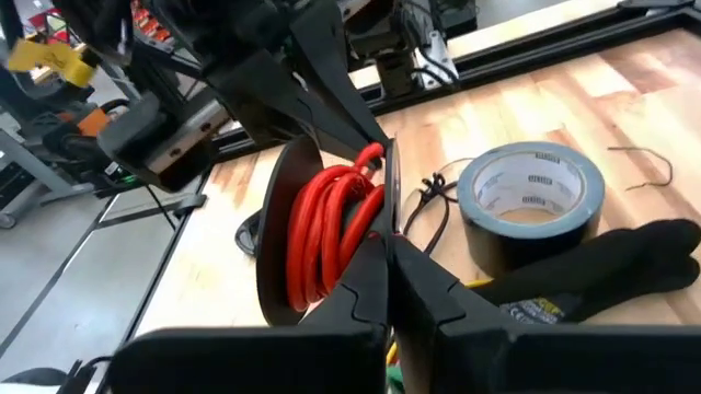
Q: Any idea how wide the grey tape roll is, in cm? Leave out the unit.
A: 10.3
Q: Please report the distance between the lens and the grey tape roll. Give it in cm. Leave out the unit.
A: 31.6
